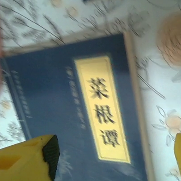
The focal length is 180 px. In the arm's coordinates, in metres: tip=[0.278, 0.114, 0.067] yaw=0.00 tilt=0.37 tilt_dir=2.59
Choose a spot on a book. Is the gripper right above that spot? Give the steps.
Book: pixel (72, 116)
Where the gripper would land: (133, 107)
Offset right in the picture ~ -0.055 m
Offset up in the picture ~ -0.015 m
Picture right, in the arm's axes = (cos(yaw), sin(yaw)) = (cos(0.00), sin(0.00)) = (1.000, 0.000)
Picture up, in the arm's axes = (-sin(yaw), cos(yaw)) = (0.000, 1.000)
Move = offset right * picture right + offset up * picture up = -0.055 * (1.000, 0.000) + (-0.015) * (0.000, 1.000) = (-0.055, -0.015) m
Goal = tip + move = (0.278, 0.114) + (-0.055, -0.015) = (0.223, 0.099) m
Distance to move = sqrt((-0.055)**2 + (-0.015)**2) = 0.057 m
Lined up (within 0.02 m)? 0.057 >= 0.02, so no
